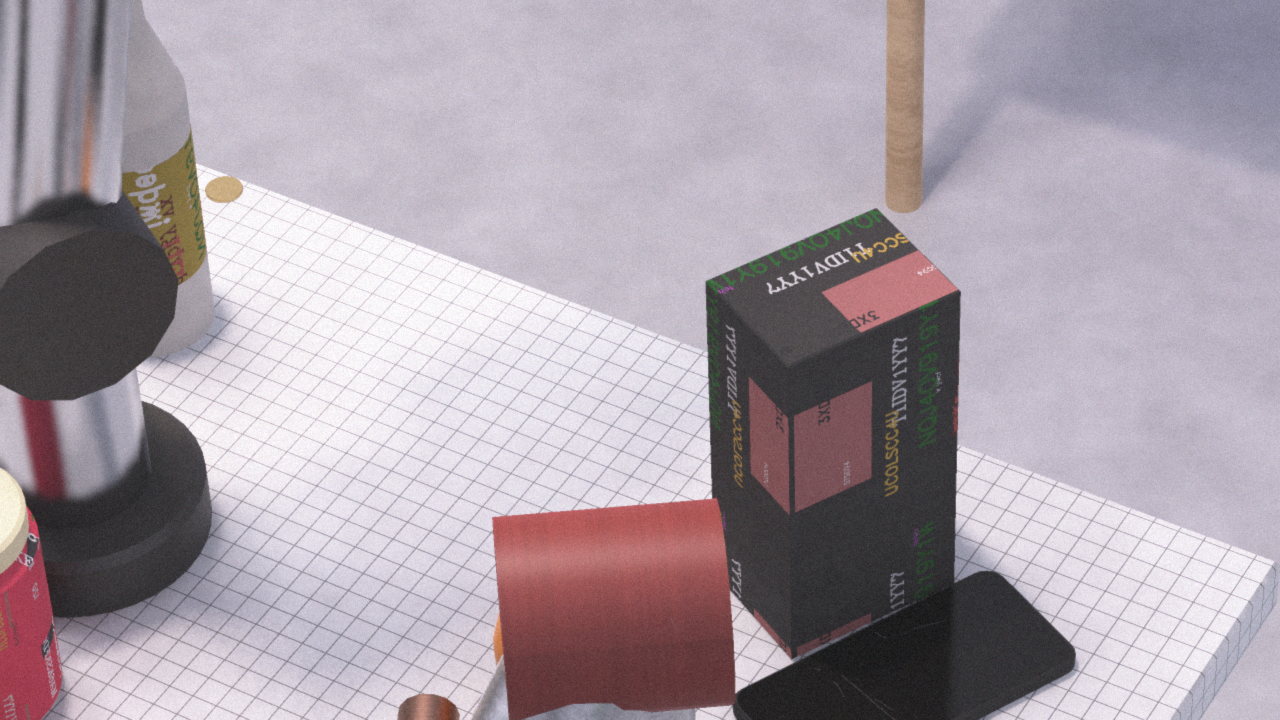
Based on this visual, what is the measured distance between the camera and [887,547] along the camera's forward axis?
1930 millimetres

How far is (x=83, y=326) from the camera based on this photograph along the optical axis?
1872 mm

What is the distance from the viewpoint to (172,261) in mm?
2065

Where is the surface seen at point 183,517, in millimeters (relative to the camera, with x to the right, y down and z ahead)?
(-204, 70, 1972)

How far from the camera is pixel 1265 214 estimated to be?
330.8 cm

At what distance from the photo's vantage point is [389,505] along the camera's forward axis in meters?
2.02

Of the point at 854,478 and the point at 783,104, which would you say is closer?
the point at 854,478

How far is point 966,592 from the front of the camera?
1956 mm

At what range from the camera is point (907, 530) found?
1.93 m

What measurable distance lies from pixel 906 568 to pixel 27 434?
0.39 meters

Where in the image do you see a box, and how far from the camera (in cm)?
(834,429), 186.2 cm

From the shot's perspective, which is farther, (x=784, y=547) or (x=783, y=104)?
(x=783, y=104)

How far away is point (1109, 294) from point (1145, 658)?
1.33 metres

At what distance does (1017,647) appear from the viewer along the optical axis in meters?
1.93

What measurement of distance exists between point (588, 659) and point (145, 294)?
466mm

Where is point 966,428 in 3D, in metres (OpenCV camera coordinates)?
(0.232, 0.049, 3.148)

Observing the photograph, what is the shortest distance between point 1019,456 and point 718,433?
4.046 feet

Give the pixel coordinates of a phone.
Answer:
[922,662]

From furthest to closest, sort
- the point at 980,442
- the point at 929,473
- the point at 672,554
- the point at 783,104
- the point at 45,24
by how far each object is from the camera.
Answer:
the point at 783,104 > the point at 980,442 > the point at 929,473 > the point at 45,24 > the point at 672,554
